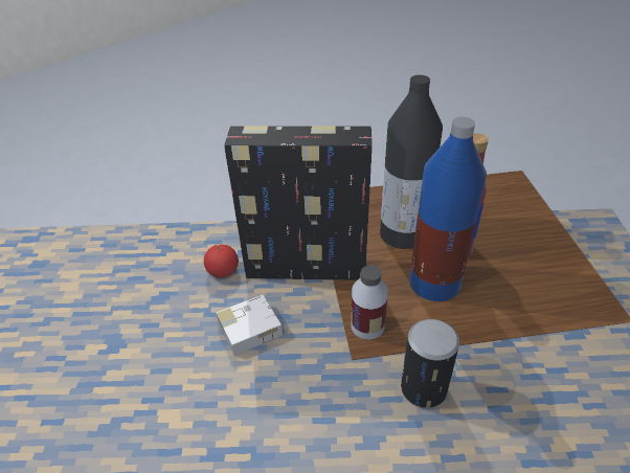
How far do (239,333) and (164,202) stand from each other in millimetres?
1640

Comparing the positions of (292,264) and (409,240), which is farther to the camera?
(409,240)

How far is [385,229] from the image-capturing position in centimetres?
99.8

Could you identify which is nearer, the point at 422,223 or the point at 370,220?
the point at 422,223

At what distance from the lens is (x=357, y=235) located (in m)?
0.876

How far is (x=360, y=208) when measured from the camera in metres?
0.839

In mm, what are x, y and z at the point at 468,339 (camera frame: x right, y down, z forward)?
(239, 161, 845)

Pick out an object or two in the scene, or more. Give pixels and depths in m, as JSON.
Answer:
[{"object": "can", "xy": [429, 362], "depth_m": 0.685}, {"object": "box", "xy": [300, 200], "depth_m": 0.833}, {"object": "bottle", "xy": [368, 303], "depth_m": 0.794}]

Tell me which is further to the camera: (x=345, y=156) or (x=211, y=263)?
(x=211, y=263)

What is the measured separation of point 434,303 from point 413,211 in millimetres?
163

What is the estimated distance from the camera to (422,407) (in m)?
0.756

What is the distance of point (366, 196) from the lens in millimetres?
822

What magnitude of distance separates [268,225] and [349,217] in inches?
5.12

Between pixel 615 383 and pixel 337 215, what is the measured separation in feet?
1.555

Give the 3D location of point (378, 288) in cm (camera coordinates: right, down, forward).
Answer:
(9.2, 7.6, 79.2)

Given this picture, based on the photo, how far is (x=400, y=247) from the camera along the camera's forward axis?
1.001 meters

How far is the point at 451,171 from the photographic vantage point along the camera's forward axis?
2.449ft

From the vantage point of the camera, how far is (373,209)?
1.090 meters
